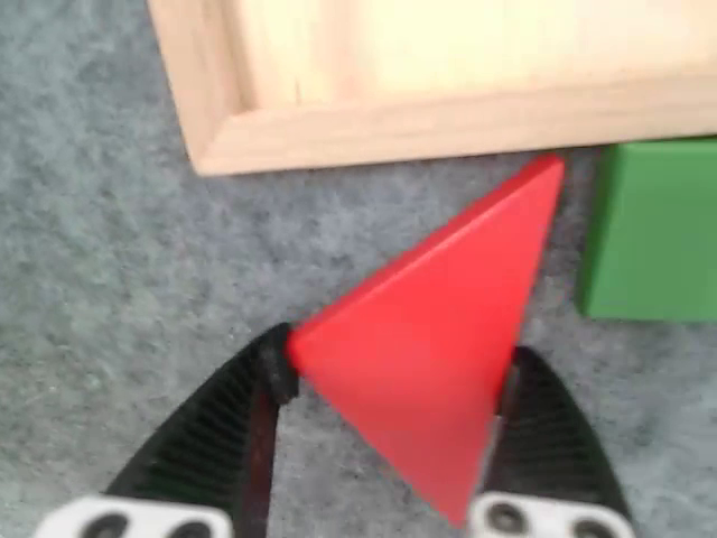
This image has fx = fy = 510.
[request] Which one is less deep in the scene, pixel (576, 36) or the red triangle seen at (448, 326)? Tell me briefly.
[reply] Pixel (576, 36) is nearer the lens.
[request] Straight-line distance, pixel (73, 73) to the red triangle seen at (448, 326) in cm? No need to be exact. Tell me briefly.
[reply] That's roughly 9 cm.
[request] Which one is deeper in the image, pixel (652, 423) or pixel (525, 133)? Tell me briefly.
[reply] Pixel (652, 423) is deeper.
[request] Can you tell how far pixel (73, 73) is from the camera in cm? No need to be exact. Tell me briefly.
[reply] Close to 10 cm.
